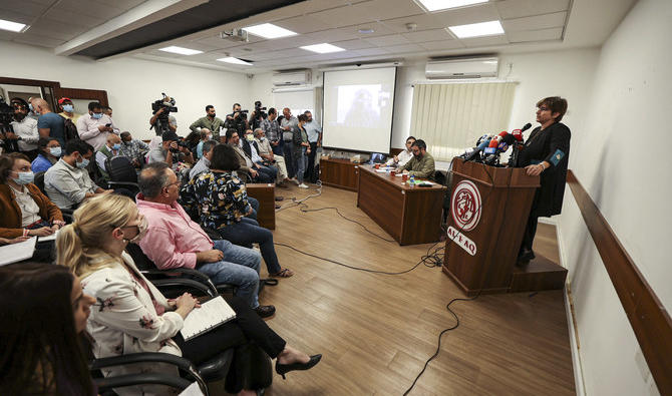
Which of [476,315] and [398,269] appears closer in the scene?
[476,315]

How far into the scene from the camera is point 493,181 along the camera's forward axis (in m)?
2.16

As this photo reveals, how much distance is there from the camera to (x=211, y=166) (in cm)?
224

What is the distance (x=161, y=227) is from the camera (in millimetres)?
1598

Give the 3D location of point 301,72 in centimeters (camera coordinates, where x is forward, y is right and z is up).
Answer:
(688, -86, 310)

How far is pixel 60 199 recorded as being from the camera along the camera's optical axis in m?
2.51

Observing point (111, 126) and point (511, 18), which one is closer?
point (511, 18)

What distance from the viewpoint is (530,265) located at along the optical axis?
265cm

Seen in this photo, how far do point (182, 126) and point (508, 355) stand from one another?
8.10 meters

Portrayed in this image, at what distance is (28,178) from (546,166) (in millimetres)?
3860

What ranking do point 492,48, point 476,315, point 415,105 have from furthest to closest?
point 415,105
point 492,48
point 476,315

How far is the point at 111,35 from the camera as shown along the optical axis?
12.4 feet

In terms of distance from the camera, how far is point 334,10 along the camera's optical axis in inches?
118

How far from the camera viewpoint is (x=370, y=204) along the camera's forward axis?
4352 millimetres

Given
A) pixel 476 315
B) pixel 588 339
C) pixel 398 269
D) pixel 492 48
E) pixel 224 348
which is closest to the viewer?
pixel 224 348

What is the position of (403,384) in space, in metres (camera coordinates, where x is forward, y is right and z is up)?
(1.64, 0.40, -1.10)

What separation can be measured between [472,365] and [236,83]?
8657mm

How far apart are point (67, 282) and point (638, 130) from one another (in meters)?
2.75

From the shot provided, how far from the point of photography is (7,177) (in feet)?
6.26

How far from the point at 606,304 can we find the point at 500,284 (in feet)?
3.01

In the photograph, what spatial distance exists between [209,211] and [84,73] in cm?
591

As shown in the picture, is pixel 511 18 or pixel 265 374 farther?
pixel 511 18

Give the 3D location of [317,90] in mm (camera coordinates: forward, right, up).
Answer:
(6922, -462, 2674)
